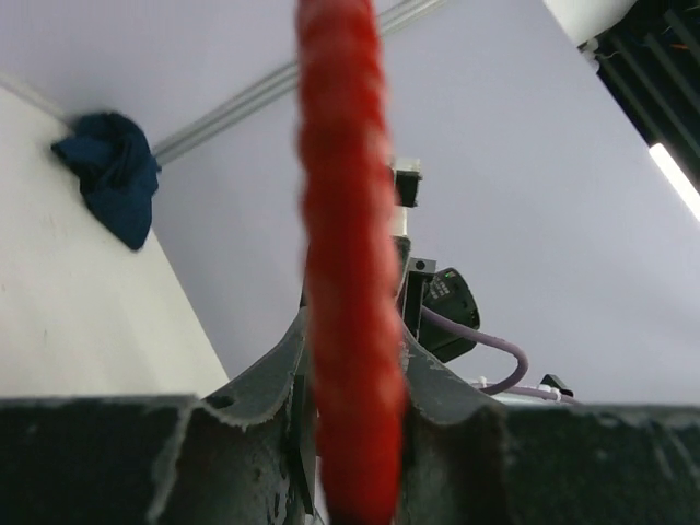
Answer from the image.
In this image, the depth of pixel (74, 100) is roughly 67.5cm.
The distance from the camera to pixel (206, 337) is 76.6cm.
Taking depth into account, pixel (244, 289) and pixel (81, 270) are 33.8cm apart.
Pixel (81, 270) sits 52.5cm from the camera.
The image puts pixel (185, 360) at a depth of 65.1cm.
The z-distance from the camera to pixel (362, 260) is 6.3cm.
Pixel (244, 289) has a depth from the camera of 83.8cm.
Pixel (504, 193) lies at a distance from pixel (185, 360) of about 64.0cm.
